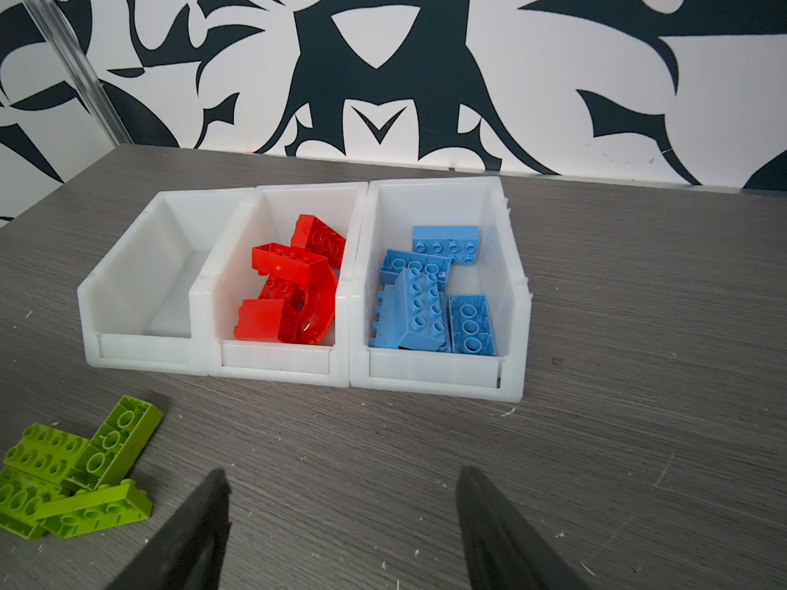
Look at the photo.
(1) If the left side of the image is trimmed away right up to the gripper, is the green brick near (x=106, y=460) removed?
Solution: yes
(2) Would pulling the green brick near (x=106, y=460) to the left bring it closer to the centre of the photo?
Solution: no
(3) To come at the lime green lego near (x=45, y=454) from its side facing the gripper, should you approach it from its left or right, in the camera's view?
Solution: right
